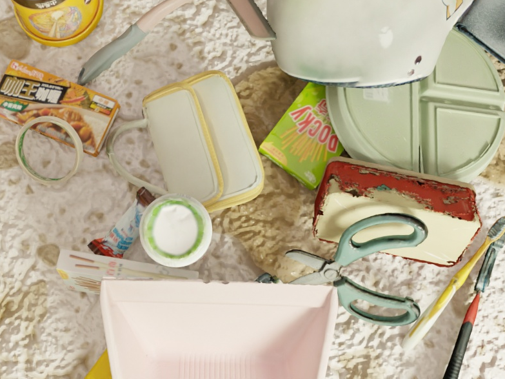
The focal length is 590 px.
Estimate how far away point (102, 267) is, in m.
0.665
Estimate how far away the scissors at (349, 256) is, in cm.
66.1
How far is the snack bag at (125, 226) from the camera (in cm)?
71.2
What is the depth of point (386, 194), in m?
0.626
